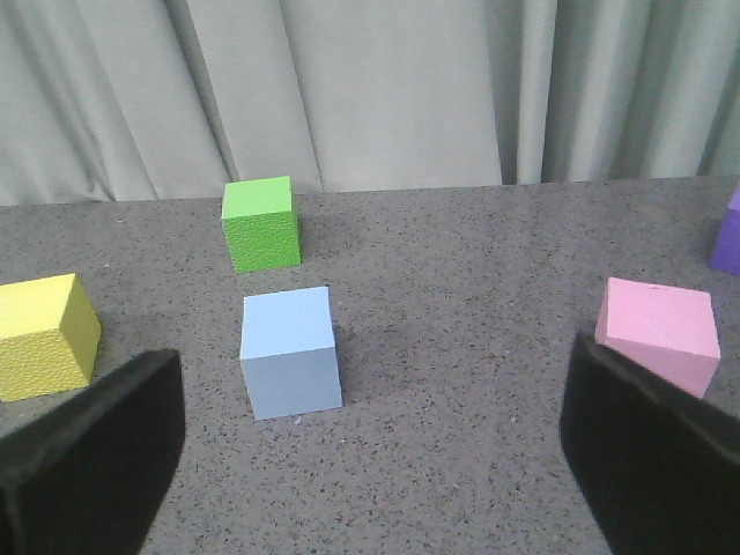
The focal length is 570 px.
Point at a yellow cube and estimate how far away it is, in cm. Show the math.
Pixel: (50, 324)
Edges: (50, 278), (50, 392)
Apparent span = 392 - 278 = 114 px
True span ~ 8.3 cm
Distance = focal length * true span / apparent span = 570 * 8.3 / 114 = 41.5 cm
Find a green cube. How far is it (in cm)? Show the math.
Pixel: (258, 214)
Edges: (255, 181), (265, 268)
Apparent span = sqrt((265 - 255)**2 + (268 - 181)**2) = 88 px
True span ~ 8.1 cm
Distance = focal length * true span / apparent span = 570 * 8.1 / 88 = 52.5 cm
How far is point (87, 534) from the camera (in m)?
0.07
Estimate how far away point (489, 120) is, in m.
0.58
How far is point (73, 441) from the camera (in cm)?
6.8
